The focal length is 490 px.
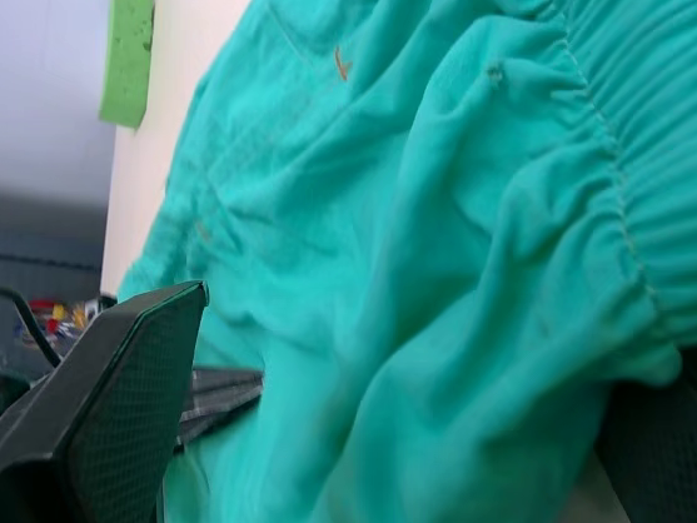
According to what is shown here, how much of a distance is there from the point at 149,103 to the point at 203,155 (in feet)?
1.667

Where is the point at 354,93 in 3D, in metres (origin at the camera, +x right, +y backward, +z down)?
(0.002, -0.128, -0.045)

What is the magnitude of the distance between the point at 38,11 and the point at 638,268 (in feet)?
2.897

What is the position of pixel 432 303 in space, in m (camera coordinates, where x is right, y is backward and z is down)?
(0.015, -0.088, 0.008)

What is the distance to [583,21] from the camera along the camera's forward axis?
7.1 centimetres

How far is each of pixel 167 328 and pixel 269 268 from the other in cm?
7.8

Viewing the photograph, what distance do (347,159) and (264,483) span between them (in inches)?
3.56

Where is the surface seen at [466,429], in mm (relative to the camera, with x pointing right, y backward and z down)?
(17, -72, 25)

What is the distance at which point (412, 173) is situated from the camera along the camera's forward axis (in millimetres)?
88

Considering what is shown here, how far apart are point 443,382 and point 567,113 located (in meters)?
0.045

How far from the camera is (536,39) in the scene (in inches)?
3.03

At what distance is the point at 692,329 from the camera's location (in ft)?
0.202

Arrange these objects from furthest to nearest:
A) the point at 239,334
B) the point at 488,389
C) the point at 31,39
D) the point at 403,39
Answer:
1. the point at 31,39
2. the point at 239,334
3. the point at 403,39
4. the point at 488,389

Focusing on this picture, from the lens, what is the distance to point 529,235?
0.225 feet

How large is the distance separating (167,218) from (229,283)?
0.243 feet

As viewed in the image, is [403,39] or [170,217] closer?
[403,39]

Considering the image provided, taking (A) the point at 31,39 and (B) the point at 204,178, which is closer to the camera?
(B) the point at 204,178

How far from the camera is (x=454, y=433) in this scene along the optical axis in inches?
2.89

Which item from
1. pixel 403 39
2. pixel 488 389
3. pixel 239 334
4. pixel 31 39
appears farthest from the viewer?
pixel 31 39

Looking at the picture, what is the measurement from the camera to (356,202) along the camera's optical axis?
125 millimetres

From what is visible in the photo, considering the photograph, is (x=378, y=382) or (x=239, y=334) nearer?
(x=378, y=382)

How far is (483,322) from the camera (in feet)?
0.234

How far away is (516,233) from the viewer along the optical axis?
0.227 feet
